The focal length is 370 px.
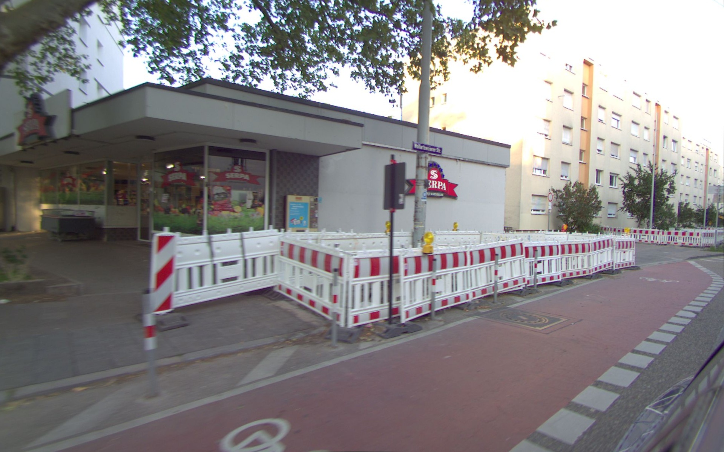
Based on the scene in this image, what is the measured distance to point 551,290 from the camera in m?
8.29

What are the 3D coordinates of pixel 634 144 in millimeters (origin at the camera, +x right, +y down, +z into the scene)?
(28006, -7517, 37835)

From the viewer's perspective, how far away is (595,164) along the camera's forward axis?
32.6 meters

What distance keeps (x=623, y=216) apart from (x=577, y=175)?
34.3 ft

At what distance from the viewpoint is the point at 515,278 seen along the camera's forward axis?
7.79 meters

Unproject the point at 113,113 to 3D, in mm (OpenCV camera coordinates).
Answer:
(-4611, -1967, 7088)

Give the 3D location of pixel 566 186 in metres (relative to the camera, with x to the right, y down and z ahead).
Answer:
(15.63, -2.56, 27.98)

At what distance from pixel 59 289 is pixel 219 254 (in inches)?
104

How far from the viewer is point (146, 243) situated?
36.7 ft

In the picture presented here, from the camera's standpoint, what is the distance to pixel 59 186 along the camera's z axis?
1694 centimetres

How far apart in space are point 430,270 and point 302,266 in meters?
2.03

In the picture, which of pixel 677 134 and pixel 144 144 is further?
pixel 677 134

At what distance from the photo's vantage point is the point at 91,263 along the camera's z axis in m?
8.21

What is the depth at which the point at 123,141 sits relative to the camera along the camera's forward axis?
9473 millimetres

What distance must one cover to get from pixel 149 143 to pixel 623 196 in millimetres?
41467

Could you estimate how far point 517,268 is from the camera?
26.5 ft

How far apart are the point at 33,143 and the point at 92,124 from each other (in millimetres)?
3780

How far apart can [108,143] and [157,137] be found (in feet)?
6.94

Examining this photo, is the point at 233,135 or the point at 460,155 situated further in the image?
the point at 460,155

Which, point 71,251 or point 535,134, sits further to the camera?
point 535,134

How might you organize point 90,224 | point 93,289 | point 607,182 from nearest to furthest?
point 93,289, point 90,224, point 607,182

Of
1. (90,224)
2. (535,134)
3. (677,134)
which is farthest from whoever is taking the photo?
(677,134)

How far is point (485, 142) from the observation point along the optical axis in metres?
14.7
